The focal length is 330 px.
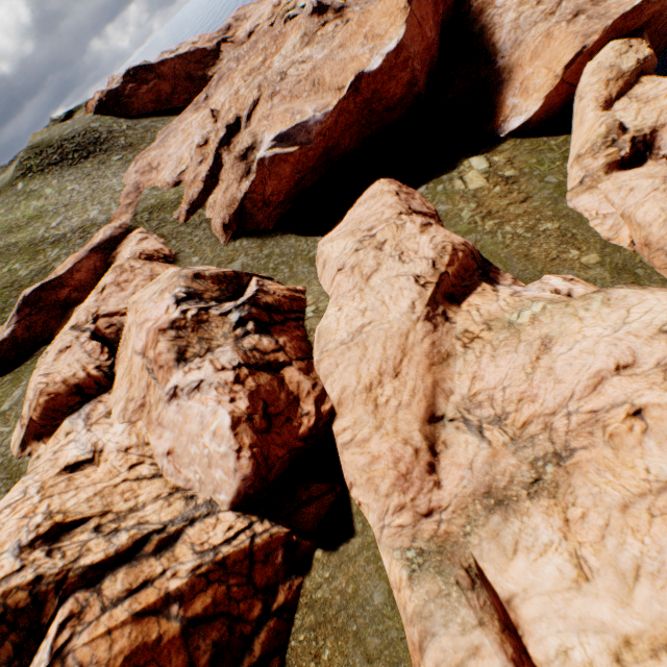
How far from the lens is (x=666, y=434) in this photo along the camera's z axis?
10.3 meters

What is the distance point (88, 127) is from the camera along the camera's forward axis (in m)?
51.8

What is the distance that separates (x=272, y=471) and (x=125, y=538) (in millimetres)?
5990

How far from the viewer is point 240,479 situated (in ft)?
46.3

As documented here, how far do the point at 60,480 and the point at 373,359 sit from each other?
619 inches

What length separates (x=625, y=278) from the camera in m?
18.8

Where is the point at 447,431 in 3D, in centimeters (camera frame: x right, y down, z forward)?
(519, 448, 1517)

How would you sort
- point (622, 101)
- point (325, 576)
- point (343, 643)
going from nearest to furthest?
point (343, 643), point (325, 576), point (622, 101)

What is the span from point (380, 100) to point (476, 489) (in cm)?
3310

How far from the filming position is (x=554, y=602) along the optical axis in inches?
430

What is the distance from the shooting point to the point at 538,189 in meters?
24.9

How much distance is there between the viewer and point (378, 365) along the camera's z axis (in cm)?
1700

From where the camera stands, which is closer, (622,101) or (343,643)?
(343,643)

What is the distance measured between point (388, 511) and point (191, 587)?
8.05 meters

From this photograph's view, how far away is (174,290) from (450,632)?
20.0 metres

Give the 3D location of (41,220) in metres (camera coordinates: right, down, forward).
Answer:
(-35.94, -13.90, 41.00)

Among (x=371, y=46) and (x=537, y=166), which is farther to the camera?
(x=371, y=46)

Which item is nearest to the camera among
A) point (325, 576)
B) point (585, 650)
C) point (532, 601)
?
point (585, 650)

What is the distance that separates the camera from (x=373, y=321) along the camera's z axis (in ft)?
60.7

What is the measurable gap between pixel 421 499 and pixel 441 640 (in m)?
4.54

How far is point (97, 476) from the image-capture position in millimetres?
16203

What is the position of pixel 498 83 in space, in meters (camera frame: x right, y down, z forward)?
(15.59, -23.55, 31.47)

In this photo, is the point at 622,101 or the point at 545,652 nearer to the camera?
the point at 545,652
